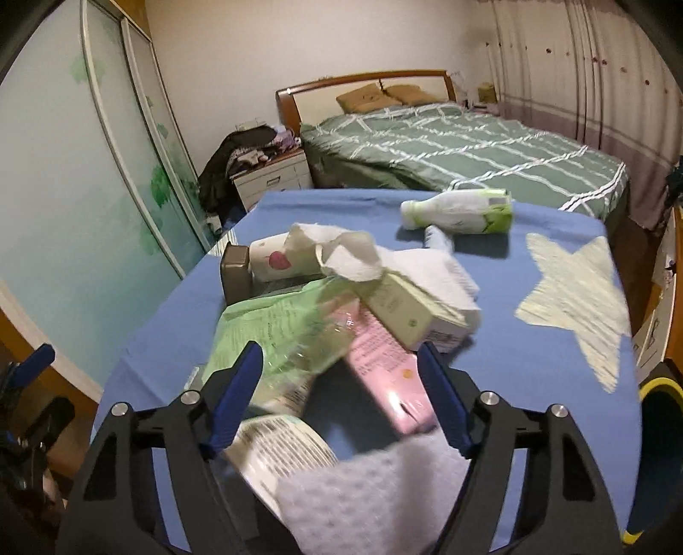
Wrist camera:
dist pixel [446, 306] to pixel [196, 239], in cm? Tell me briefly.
Roughly 170.8cm.
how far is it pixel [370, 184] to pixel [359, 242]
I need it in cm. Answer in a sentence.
I get 108.2cm.
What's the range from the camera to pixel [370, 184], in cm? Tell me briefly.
Close to 119.6cm.
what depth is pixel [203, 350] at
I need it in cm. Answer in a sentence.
It's 27.2cm away.
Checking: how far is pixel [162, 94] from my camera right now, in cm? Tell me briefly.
132.9cm from the camera.
